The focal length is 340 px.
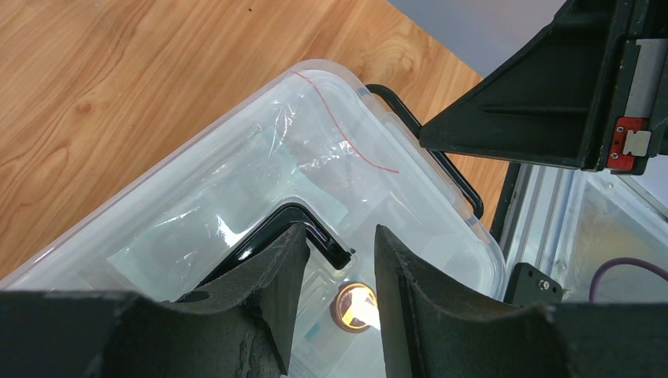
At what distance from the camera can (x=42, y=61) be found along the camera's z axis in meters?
0.234

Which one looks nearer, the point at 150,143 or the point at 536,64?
the point at 536,64

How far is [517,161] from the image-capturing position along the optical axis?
165 millimetres

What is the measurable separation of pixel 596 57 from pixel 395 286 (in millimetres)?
137

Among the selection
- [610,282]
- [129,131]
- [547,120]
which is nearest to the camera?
[547,120]

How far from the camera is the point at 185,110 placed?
0.872 ft

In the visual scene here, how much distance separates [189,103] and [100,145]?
6.9cm

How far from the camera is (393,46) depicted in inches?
14.09

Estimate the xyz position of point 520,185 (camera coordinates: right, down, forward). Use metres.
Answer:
(0.218, -0.009, 0.410)

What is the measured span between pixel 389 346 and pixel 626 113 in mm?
125

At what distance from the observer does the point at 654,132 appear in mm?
122

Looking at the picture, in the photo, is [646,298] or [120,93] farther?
[646,298]

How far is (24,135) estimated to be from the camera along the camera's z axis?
223mm

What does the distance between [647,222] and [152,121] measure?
2.075 feet

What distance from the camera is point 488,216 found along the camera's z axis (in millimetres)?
369

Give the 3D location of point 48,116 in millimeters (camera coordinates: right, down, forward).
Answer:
(-199, -52, 230)

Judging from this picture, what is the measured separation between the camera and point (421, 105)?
359 millimetres

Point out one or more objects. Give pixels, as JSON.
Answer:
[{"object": "black handle", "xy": [315, 228]}]
